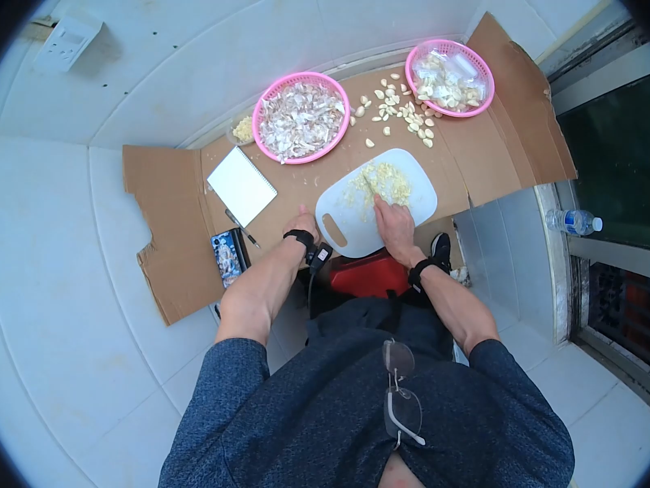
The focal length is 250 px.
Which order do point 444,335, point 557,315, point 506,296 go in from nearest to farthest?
1. point 444,335
2. point 557,315
3. point 506,296

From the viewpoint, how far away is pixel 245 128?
63.0cm

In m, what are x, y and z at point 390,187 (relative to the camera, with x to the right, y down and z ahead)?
(0.168, -0.146, 0.622)

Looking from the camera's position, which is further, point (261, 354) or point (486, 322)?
point (486, 322)

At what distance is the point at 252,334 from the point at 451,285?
0.36 m

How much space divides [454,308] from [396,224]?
0.767 ft

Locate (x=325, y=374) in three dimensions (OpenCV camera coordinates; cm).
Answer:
(0.0, 16.9, 29.3)

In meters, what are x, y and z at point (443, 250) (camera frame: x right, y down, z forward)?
(0.663, 0.033, 1.295)

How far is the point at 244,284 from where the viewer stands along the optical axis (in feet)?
1.14

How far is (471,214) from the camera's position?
1.08 meters

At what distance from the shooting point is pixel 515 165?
1.793 ft

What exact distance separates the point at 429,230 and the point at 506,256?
61.9 cm

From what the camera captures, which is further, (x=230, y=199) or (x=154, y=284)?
(x=230, y=199)

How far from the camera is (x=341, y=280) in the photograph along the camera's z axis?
99.8 cm

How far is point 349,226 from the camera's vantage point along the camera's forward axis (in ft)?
2.16

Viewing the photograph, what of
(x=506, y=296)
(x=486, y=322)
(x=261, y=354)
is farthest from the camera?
(x=506, y=296)

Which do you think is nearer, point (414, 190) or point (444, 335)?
point (444, 335)

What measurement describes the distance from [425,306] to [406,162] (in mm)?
373

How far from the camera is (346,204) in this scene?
648mm

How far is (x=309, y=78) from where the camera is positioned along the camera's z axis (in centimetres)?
55.7

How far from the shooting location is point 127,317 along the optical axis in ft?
1.25

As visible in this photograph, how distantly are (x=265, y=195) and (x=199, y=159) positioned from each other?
26.6 cm

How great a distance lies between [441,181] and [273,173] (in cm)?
46.3
